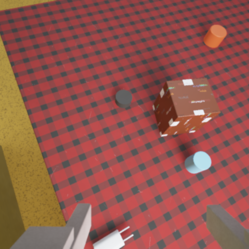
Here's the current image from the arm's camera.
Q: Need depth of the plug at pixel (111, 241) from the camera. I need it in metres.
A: About 0.300 metres from the camera.
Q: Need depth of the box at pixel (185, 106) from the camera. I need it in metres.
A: About 0.328 metres from the camera.
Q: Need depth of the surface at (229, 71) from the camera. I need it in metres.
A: About 0.496 metres from the camera.
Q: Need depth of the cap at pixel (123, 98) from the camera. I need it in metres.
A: About 0.402 metres from the camera.
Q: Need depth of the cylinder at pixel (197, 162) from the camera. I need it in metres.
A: About 0.347 metres from the camera.
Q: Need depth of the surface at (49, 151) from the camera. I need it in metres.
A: About 0.355 metres from the camera.
